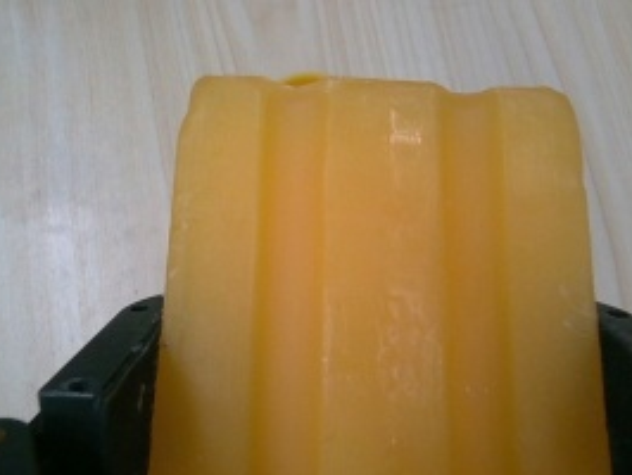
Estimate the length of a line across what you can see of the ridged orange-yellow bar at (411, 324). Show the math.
Actual span ≈ 6.5 cm
Edges: (165, 324), (595, 324)
Apparent span = 595 − 165 = 430 px
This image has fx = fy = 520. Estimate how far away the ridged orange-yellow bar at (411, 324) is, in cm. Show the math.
Distance from the camera = focal length × actual span ÷ apparent span = 520 × 6.5 ÷ 430 = 7.9 cm
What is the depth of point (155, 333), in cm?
8.0
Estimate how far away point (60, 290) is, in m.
0.204
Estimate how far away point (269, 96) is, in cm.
8.4
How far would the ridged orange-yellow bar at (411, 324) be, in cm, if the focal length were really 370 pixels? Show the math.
Distance from the camera = focal length × actual span ÷ apparent span = 370 × 6.5 ÷ 430 = 5.6 cm
